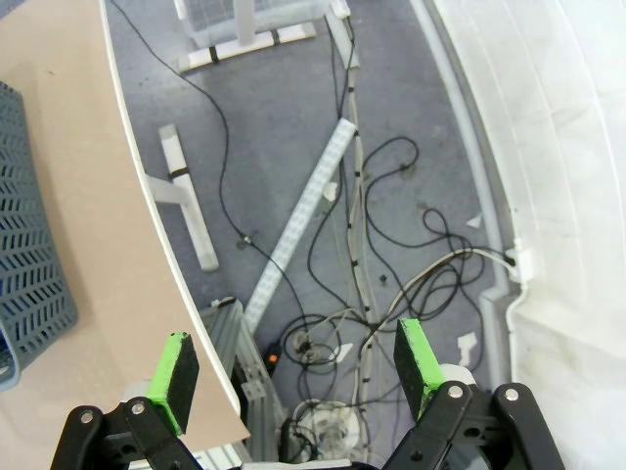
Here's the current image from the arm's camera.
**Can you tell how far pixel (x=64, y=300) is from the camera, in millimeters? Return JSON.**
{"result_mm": 292}

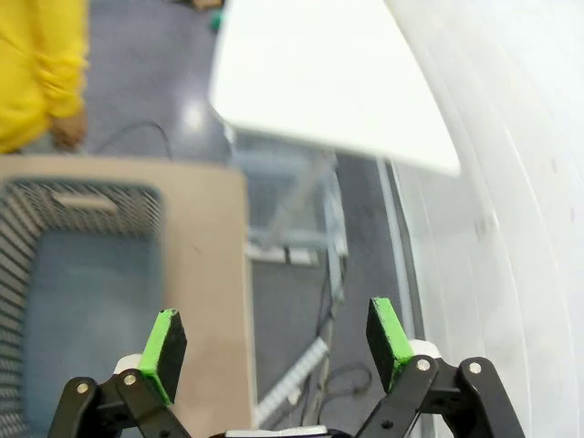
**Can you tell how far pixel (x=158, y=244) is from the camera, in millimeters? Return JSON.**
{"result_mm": 334}

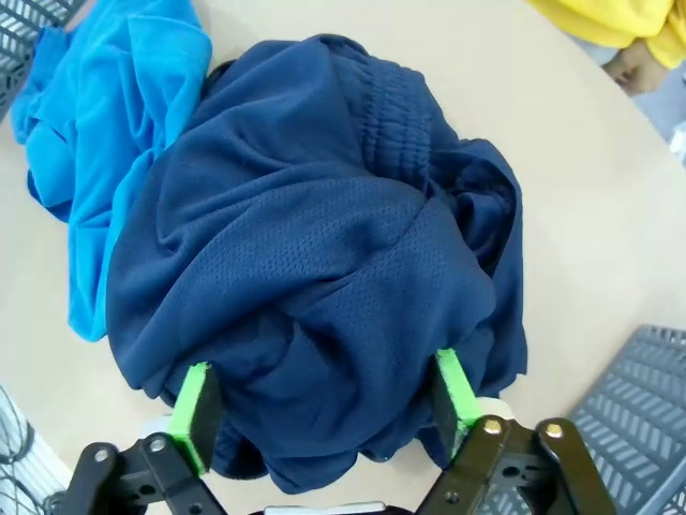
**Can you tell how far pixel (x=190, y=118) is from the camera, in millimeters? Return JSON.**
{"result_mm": 165}

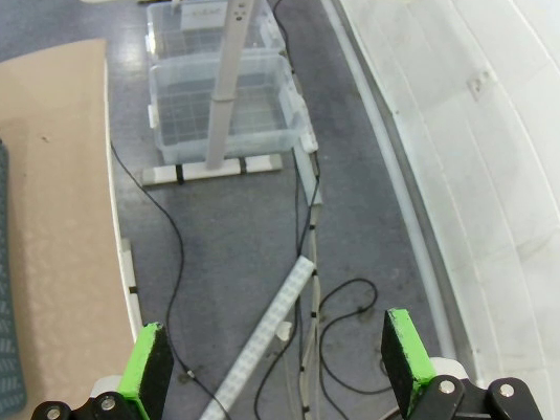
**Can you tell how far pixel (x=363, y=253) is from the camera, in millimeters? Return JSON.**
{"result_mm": 1343}

